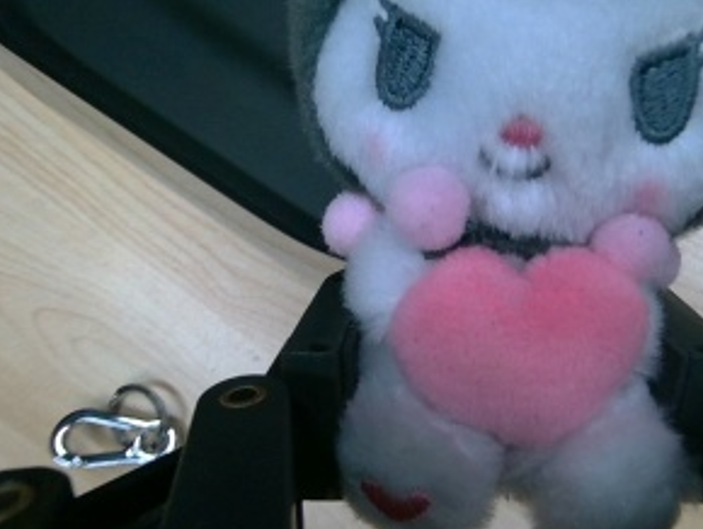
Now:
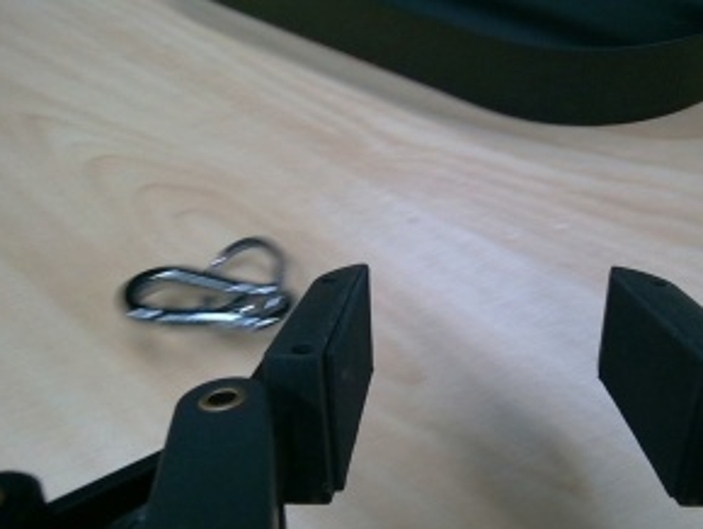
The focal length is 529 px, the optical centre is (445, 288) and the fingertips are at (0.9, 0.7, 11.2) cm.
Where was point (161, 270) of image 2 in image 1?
[76, 414]
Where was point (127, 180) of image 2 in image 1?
[20, 301]
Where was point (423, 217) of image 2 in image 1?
[263, 356]
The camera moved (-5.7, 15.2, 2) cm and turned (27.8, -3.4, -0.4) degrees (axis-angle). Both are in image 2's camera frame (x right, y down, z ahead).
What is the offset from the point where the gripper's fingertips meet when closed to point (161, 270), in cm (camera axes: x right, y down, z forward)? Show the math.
In image 1: (76, 414)
Lens distortion: small
With the camera's turn undone = (76, 414) rotated by (-27.8, 3.4, 0.4) degrees = (25, 732)
Parallax in y = 732 − 270 = 462 px
Pixels from centre = 732 − 288 = 444 px
Depth = (focal length × move down − pixels from centre × move ahead) ÷ parallax = (529 × 15.2 − 444 × 2) ÷ 462 = (8040.8 − 888) ÷ 462 = 7152.8 ÷ 462 = 15.5 cm
Right of the camera = (x − centre x) × depth ÷ focal length = (161 − 445) × 15.5 ÷ 529 = -8.3 cm
Down from the camera = (y − centre y) × depth ÷ focal length = (270 − 288) × 15.5 ÷ 529 = -0.5 cm
Offset = (right, down, depth) − fingertips = (-8.3, -0.5, 15.5) − (0.9, 0.7, 11.2) = (-9.2, -1.2, 4.3) cm
Between the fingers? no
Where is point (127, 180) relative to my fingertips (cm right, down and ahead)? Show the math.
In image 1: (20, 301)
Lens distortion: small
With the camera's turn undone = (20, 301) rotated by (-27.8, 3.4, 0.4) degrees = (15, 572)
Parallax in y = 572 − 180 = 392 px
Pixels from centre = 572 − 288 = 284 px
Depth = (focal length × move down − pixels from centre × move ahead) ÷ parallax = (529 × 15.2 − 284 × 2) ÷ 392 = (8040.8 − 568) ÷ 392 = 7472.8 ÷ 392 = 19.1 cm
Right of the camera = (x − centre x) × depth ÷ focal length = (127 − 445) × 19.1 ÷ 529 = -11.5 cm
Down from the camera = (y − centre y) × depth ÷ focal length = (180 − 288) × 19.1 ÷ 529 = -3.9 cm
Offset = (right, down, depth) − fingertips = (-11.5, -3.9, 19.1) − (0.9, 0.7, 11.2) = (-12.4, -4.6, 7.9) cm
Between the fingers? no
